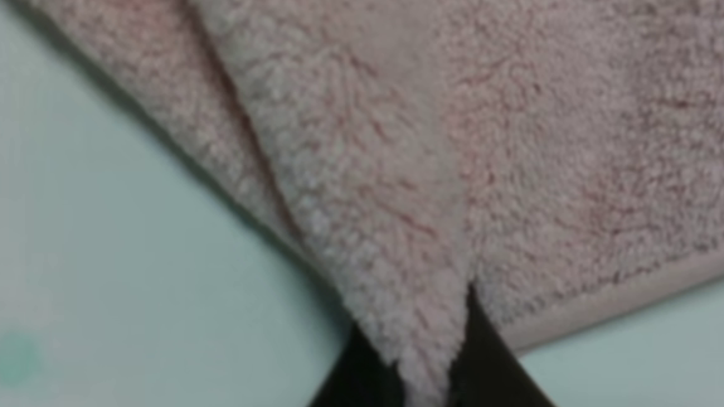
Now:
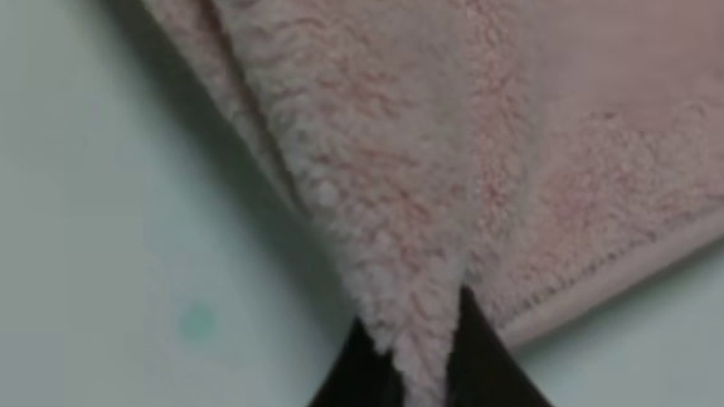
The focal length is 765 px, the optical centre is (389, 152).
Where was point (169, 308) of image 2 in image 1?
[2, 351]
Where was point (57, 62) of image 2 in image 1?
out of view
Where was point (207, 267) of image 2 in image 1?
[58, 295]
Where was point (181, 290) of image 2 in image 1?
[20, 326]
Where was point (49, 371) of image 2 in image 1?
out of view
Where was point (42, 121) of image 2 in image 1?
out of view
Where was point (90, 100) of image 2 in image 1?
out of view
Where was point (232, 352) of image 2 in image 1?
out of view
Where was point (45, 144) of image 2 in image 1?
out of view
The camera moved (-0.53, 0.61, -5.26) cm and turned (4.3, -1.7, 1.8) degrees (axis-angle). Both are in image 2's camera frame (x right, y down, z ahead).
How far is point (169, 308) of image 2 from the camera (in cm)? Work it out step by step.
In image 1: (2, 351)
Lens distortion: small
Without the rotation = (2, 351) rotated by (-4.3, 1.7, -1.8) degrees = (29, 422)
Parallax in x = 29 - 169 = -140 px
Pixels from centre = 29 - 389 = -360 px
Depth = (focal length * move right - pixels from centre * move ahead) / parallax = (765 * (-0.53) - (-360) * (-5.26)) / (-140) = (-405.45 - 1893.6) / (-140) = -2299.05 / (-140) = 16.4 cm
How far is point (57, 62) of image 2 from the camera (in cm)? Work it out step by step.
In image 1: out of view, so can't triangulate
Depth by eye: about 16.0 cm
